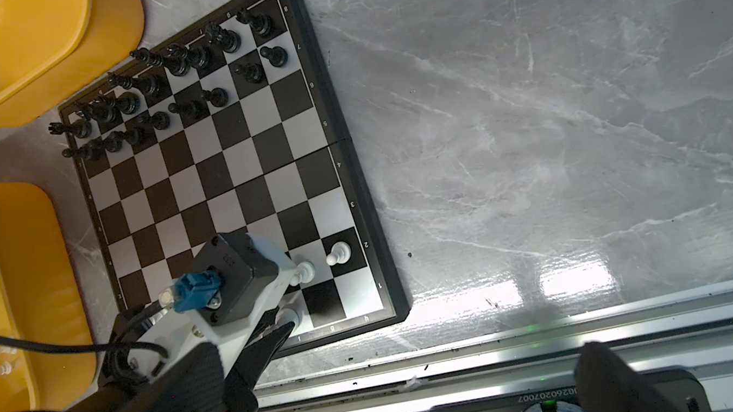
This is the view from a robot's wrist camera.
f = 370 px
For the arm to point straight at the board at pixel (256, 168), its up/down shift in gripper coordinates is 6.6 cm down.
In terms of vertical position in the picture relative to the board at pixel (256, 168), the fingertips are further down.
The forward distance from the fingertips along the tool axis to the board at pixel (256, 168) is 21.5 cm.
